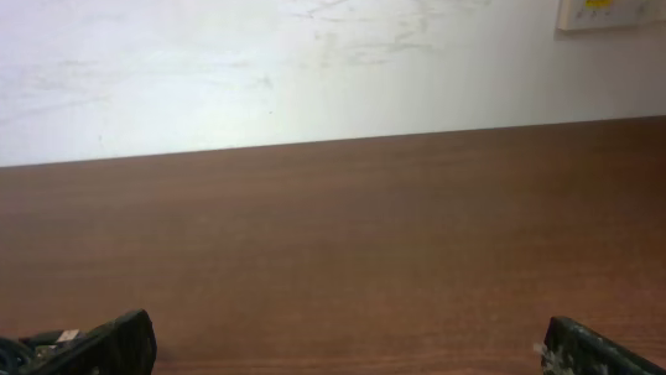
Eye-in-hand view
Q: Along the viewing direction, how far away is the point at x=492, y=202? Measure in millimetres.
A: 441
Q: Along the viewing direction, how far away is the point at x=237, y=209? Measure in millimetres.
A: 473
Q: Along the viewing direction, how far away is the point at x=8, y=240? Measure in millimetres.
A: 461
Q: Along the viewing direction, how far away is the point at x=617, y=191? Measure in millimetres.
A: 436
